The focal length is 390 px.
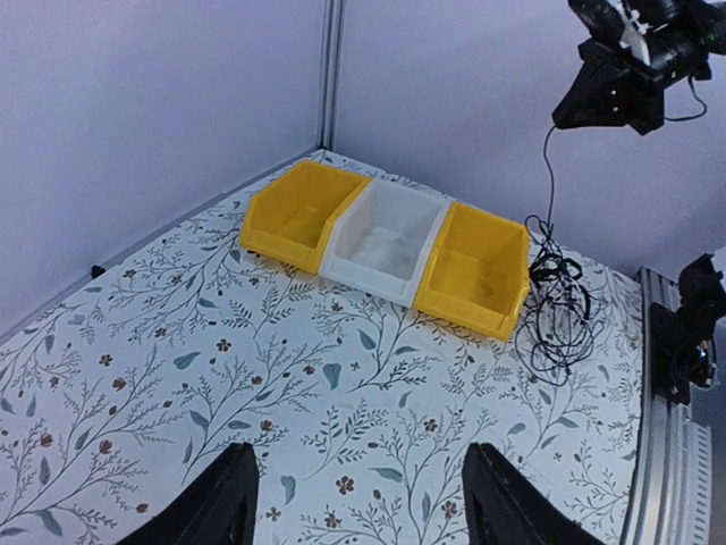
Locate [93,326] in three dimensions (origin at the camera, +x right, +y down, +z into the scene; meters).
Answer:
(-0.326, 0.072, 0.394)

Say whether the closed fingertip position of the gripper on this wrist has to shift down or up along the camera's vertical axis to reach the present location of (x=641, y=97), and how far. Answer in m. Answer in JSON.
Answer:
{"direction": "up", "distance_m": 0.209}

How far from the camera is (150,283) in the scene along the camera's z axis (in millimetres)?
462

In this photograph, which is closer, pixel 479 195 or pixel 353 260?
pixel 353 260

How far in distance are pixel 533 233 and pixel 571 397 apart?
0.344 m

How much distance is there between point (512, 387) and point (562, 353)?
0.100m

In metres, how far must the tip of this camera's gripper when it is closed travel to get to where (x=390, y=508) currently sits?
0.254

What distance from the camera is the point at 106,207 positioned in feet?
1.527

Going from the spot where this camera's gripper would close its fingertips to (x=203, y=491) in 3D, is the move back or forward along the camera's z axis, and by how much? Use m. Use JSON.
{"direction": "back", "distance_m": 0.026}

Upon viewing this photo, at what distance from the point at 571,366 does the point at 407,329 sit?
8.51 inches

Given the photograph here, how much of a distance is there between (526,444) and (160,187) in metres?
0.606

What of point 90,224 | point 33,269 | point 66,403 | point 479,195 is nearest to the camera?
point 66,403

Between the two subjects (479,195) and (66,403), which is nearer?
(66,403)

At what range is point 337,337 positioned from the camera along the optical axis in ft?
1.419

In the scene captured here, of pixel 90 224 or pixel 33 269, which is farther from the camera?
pixel 90 224

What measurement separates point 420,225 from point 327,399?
30.2 cm

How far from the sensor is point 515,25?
20.95 inches

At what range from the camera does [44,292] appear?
16.40 inches

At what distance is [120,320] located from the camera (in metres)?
0.408

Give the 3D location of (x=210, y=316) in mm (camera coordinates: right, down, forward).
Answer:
(-177, 58, 434)

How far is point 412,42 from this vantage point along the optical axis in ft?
2.115

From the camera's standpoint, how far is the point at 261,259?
0.520 metres

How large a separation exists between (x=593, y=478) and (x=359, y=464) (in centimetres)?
24.8

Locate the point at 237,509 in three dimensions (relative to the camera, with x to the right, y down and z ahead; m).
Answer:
(-0.030, 0.059, 0.079)

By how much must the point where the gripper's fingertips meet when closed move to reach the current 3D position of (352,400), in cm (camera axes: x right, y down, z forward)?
(-0.8, 8.2, 28.0)

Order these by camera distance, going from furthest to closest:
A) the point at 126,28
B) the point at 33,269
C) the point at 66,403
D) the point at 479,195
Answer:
the point at 479,195 → the point at 33,269 → the point at 126,28 → the point at 66,403

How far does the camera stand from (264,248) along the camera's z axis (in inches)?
19.14
